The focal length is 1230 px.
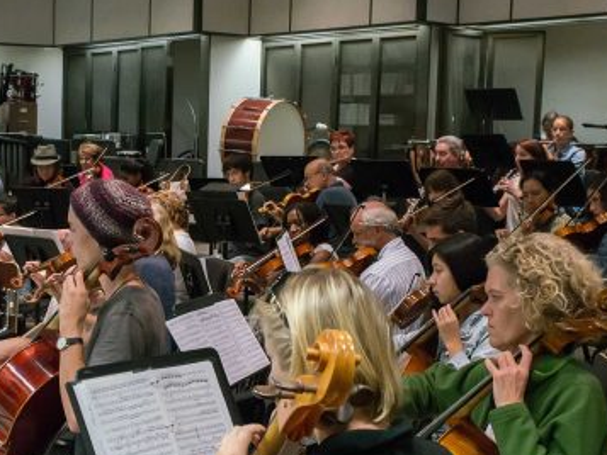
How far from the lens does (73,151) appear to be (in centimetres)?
1480

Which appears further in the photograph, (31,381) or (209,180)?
(209,180)

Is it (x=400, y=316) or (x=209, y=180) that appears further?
(x=209, y=180)

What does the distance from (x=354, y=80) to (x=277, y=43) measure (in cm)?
134

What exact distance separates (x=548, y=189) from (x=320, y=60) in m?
7.73

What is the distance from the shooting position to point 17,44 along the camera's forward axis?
16.5m

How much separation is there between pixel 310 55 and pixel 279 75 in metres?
0.55

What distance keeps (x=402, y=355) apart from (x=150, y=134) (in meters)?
10.9

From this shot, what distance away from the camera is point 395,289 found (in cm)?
482

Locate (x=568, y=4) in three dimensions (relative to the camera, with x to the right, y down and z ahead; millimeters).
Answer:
(2474, -2100, 12216)

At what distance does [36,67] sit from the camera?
16.7 m

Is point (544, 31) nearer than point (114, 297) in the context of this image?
No

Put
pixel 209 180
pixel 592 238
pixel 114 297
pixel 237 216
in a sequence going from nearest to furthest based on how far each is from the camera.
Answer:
pixel 114 297 → pixel 592 238 → pixel 237 216 → pixel 209 180

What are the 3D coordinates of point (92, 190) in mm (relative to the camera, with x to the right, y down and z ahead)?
(-589, -104, 3409)

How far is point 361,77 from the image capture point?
13.8 m

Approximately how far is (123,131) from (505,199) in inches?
340

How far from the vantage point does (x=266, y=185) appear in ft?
29.9

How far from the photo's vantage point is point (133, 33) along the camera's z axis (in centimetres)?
1521

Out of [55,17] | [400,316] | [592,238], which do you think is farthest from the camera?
[55,17]

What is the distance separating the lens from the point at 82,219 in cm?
338

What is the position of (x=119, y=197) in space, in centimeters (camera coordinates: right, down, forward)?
(-51, -8, 341)

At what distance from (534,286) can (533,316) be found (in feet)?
0.21

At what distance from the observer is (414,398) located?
9.74 feet
